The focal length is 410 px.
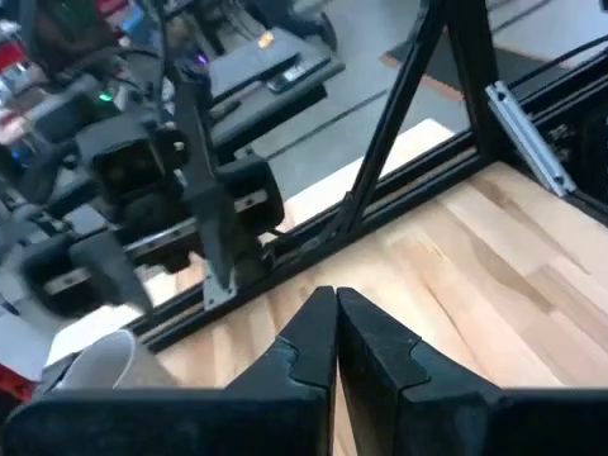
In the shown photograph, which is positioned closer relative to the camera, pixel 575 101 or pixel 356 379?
pixel 356 379

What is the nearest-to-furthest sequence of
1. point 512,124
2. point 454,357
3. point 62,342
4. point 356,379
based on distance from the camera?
point 356,379 → point 454,357 → point 512,124 → point 62,342

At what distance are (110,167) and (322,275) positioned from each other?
31.7 centimetres

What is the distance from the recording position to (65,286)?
28.1 cm

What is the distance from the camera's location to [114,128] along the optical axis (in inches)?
11.23

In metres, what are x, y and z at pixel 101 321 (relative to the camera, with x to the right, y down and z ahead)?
(-0.341, 0.157, 0.682)

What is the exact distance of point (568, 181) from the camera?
1.503ft

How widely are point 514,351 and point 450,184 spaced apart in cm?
24.8

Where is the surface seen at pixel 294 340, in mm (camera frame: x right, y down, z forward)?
(-2, 20, 72)

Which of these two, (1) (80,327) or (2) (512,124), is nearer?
(2) (512,124)

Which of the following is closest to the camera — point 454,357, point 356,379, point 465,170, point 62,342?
point 356,379

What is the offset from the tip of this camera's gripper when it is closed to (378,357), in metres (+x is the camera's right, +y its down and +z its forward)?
(0.004, 0.002, -0.041)

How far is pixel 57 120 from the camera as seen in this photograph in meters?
0.307

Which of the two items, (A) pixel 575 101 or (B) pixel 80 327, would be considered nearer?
(A) pixel 575 101

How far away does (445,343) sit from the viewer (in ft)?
1.294

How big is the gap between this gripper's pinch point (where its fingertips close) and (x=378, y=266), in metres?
0.403

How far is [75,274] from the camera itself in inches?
11.04

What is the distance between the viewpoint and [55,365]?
629mm

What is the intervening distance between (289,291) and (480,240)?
0.794ft

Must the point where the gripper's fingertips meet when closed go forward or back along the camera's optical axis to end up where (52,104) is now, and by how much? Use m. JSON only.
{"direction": "forward", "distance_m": 0.197}

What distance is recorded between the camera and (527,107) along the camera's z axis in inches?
21.78

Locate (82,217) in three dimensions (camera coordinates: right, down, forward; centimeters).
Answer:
(-51.4, -2.5, 94.3)

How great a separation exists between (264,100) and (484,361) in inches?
27.89

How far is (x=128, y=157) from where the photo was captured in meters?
0.280

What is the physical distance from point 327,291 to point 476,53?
451 millimetres

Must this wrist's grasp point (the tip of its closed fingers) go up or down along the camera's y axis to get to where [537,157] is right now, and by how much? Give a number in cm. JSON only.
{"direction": "up", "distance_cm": 10.0}

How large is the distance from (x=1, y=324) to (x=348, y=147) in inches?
100.02
